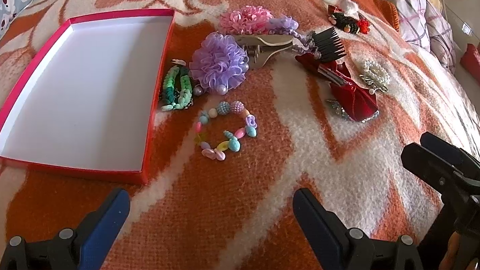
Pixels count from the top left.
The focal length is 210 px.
grip width for the purple ruffled hair clip at (219, 65) = 6.2cm.
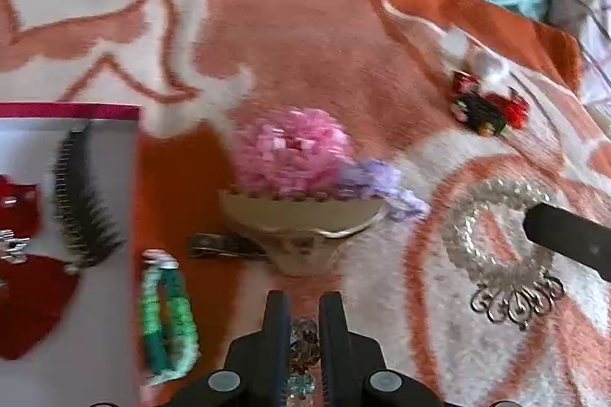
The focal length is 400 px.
grip width for the pink pompom flower = 8.6cm.
